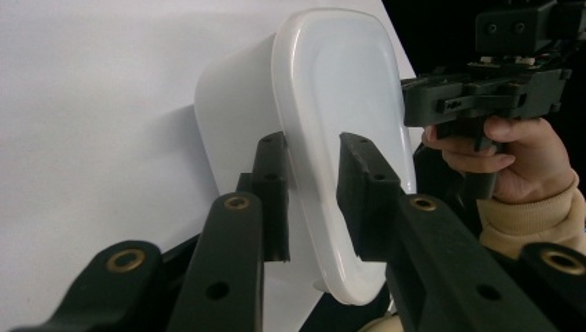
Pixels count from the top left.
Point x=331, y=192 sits eleven centimetres from the camera.
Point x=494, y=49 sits twenty-four centimetres from the camera.
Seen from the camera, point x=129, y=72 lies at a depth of fourteen centimetres.
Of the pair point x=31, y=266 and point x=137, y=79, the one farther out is point x=137, y=79.
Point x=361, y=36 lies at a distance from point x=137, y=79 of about eleven centimetres.
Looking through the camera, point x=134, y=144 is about thirteen centimetres away.
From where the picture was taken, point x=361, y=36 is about fourteen centimetres away.
